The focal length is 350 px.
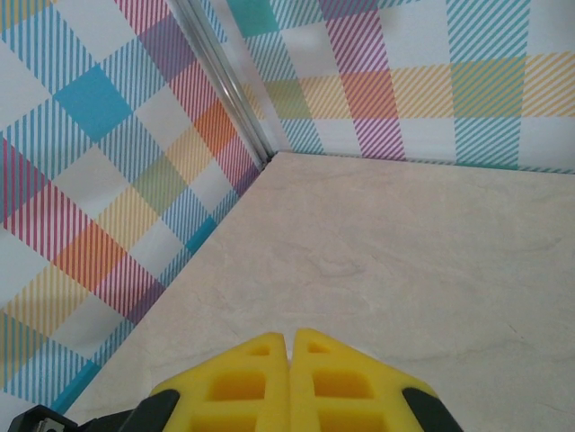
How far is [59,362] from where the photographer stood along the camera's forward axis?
57.1 cm

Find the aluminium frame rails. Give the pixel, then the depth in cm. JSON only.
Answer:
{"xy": [225, 82], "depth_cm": 72.2}

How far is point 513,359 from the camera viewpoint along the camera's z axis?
0.36 meters

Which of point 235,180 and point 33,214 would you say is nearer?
point 33,214

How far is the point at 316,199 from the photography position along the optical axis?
651 millimetres

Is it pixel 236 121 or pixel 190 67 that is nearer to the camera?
pixel 190 67

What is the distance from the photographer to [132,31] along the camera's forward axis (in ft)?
1.89

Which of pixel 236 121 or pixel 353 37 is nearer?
pixel 353 37

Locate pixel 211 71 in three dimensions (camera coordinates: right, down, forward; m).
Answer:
(-0.143, -0.290, 0.701)

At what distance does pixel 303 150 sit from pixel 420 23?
363mm

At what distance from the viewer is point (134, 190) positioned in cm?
62.4

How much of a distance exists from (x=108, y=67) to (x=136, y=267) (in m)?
0.34

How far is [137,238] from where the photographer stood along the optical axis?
644 millimetres

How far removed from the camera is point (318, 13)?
0.54 m

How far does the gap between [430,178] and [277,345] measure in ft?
1.85

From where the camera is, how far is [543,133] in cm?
48.6

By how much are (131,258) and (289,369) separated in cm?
63.8

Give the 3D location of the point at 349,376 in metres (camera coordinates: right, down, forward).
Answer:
(0.013, 0.032, 0.070)
